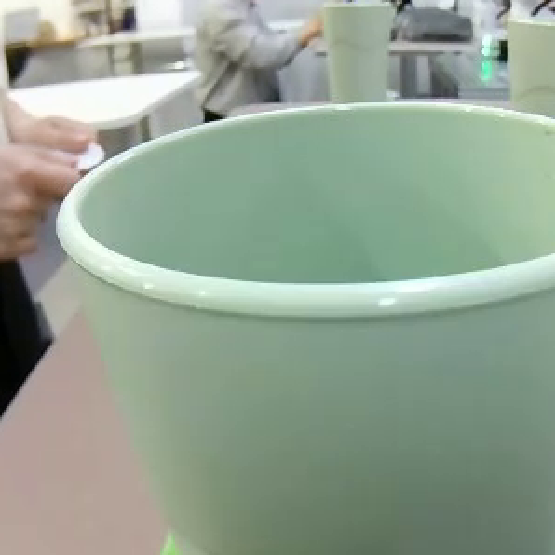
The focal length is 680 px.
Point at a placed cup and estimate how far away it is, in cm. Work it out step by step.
Pixel: (358, 28)
Edge pixels: (328, 52), (388, 52)
Size in the image = 388 - 328 = 60 px
Real size ~ 7.3 cm
Distance = focal length * real size / size in the image = 680 * 7.3 / 60 = 82.7 cm
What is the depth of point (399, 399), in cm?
6.1
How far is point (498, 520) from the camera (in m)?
0.07
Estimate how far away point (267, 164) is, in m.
0.12
